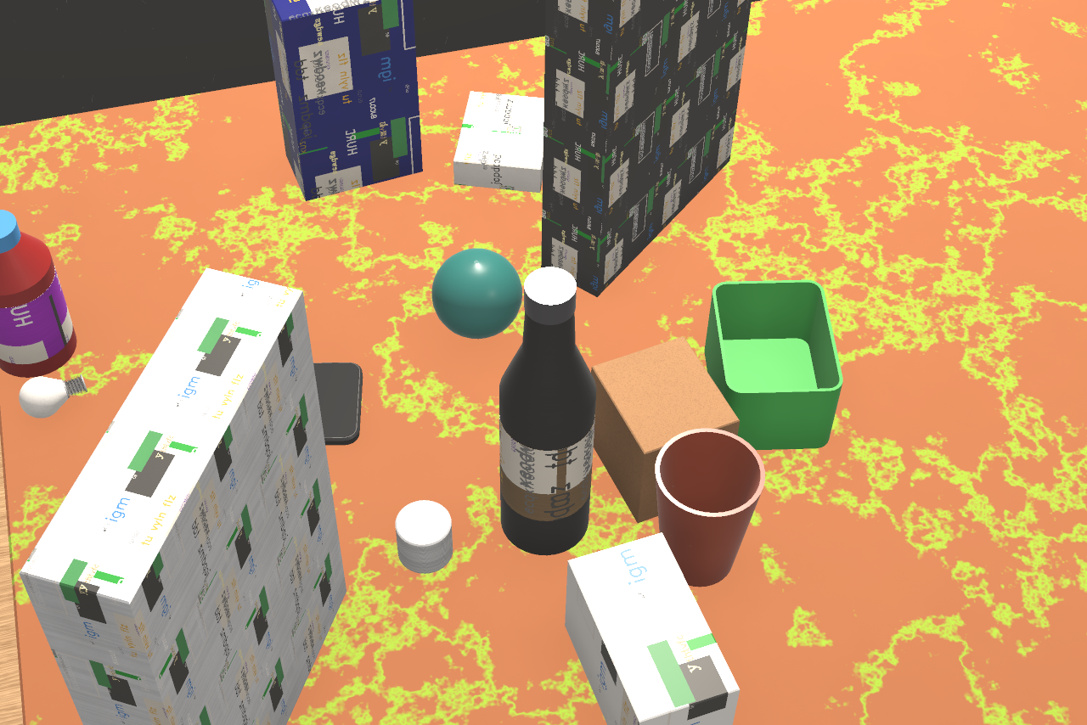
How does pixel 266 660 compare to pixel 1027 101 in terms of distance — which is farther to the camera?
pixel 1027 101

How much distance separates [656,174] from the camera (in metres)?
1.218

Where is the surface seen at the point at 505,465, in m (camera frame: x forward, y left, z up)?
(1.031, 0.024, -0.066)

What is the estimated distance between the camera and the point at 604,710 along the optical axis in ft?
3.275

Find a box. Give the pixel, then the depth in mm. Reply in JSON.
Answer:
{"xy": [651, 414], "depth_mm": 1060}

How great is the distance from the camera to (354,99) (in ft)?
4.071

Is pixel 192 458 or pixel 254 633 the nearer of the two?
pixel 192 458

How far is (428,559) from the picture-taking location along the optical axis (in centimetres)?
105.8

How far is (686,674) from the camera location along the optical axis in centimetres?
93.7

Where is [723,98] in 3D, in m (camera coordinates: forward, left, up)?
(1.259, -0.140, 0.205)

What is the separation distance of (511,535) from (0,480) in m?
1.158

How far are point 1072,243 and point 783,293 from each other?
0.274 meters

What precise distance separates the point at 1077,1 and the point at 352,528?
2.806 ft

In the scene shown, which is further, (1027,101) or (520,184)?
(1027,101)

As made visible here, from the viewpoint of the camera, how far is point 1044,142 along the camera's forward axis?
135.8 cm

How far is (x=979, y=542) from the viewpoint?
1.093m

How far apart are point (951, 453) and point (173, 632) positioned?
0.595 meters

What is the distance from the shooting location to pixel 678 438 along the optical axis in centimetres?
102.8
